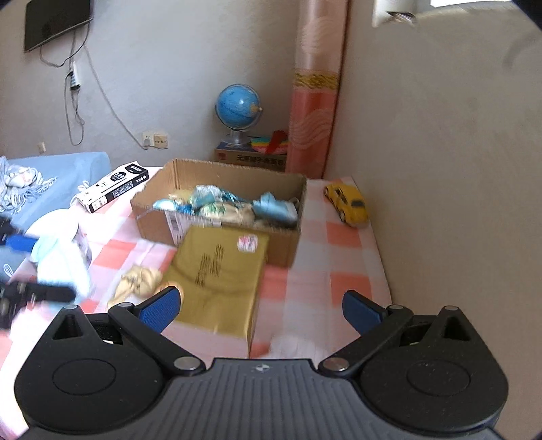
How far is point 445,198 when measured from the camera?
8.17 inches

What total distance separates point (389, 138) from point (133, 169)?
1.654 feet

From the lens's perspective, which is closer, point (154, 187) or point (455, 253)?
point (455, 253)

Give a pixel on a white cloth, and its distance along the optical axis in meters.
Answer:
[291,345], 0.207 meters

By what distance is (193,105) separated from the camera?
1182mm

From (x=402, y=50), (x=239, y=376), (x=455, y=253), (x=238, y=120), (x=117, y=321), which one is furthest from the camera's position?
(x=238, y=120)

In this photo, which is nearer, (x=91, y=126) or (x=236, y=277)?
(x=236, y=277)

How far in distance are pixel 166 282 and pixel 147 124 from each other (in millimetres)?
1351

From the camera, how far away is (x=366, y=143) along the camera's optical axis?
475 mm

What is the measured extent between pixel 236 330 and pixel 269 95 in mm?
1199

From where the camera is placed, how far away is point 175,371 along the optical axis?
52 millimetres

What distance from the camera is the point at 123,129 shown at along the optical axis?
127.6cm

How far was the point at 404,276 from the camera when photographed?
27.7 centimetres

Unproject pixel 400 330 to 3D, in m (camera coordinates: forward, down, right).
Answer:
(0.072, 0.034, 0.047)

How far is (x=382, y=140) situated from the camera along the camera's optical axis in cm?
38.5

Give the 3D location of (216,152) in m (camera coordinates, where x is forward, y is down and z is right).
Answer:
(1.091, -0.359, -0.204)

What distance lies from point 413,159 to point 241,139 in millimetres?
990

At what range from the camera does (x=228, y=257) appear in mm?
252
